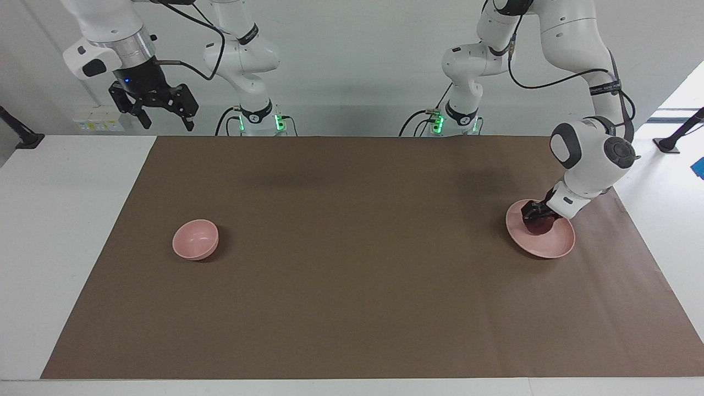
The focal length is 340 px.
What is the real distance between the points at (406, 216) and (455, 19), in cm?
104.7
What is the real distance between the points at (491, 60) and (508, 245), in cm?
60.4
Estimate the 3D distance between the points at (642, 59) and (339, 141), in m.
1.686
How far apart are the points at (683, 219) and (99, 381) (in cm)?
167.3
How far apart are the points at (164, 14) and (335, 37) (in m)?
0.756
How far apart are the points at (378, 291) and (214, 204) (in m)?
0.575
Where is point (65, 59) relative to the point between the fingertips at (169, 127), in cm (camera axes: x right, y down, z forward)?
-6.0, -6.6, -18.7
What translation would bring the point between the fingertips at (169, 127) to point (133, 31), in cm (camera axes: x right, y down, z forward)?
4.3, -11.1, -18.3
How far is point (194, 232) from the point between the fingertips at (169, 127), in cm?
36.8
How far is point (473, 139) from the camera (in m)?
1.228
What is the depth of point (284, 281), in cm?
91.2
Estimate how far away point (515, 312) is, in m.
0.867
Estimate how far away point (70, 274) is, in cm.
91.2
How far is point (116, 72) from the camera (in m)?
0.565
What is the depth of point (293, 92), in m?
1.843
